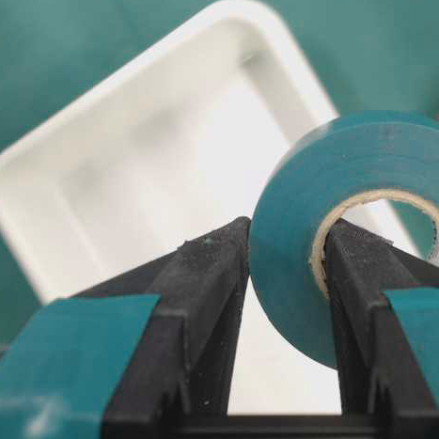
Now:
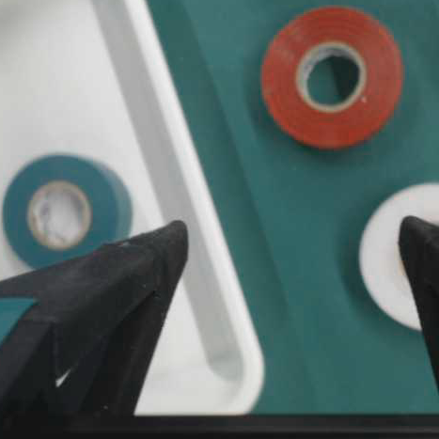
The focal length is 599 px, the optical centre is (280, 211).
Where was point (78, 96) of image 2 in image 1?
[256, 176]
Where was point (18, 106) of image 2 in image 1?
[201, 195]
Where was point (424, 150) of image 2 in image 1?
out of view
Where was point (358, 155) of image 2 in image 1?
out of view
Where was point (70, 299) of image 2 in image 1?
on the gripper
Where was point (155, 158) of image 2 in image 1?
hidden
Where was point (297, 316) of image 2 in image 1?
out of view
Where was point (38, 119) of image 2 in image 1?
[222, 204]
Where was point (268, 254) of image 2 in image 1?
out of view
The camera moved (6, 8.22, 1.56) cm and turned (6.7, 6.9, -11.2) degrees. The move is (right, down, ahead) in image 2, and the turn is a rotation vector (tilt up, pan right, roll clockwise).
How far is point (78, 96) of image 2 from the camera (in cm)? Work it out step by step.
Match in image 1: (256, 176)
Lens distortion: small
Corrected for the turn = (256, 176) rotated by (-6.7, -6.9, 11.2) degrees = (184, 235)
Parallax in y = 235 - 96 = 139 px
Pixels from centre = 235 - 211 = 24 px
Depth = (focal length * move down - pixels from centre * move ahead) / parallax = (599 * 8.22 - 24 * 1.56) / 139 = (4923.78 - 37.44) / 139 = 4886.34 / 139 = 35.2 cm
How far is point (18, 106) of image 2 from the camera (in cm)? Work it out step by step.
Match in image 1: (201, 195)
Lens distortion: small
Corrected for the turn = (201, 195) rotated by (-6.7, -6.9, 11.2) degrees = (124, 243)
Parallax in y = 243 - 106 = 137 px
Pixels from centre = 243 - 211 = 32 px
Depth = (focal length * move down - pixels from centre * move ahead) / parallax = (599 * 8.22 - 32 * 1.56) / 137 = (4923.78 - 49.92) / 137 = 4873.86 / 137 = 35.6 cm
